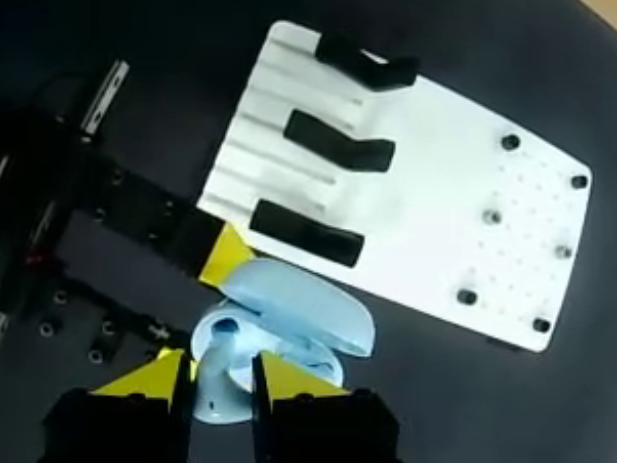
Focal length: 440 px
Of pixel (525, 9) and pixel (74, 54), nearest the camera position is pixel (74, 54).
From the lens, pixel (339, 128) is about 29.2 cm away.
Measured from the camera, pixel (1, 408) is 26.0 cm away.
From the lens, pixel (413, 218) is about 29.8 cm away.
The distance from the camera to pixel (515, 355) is 31.5 cm.
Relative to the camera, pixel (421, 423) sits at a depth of 30.5 cm.
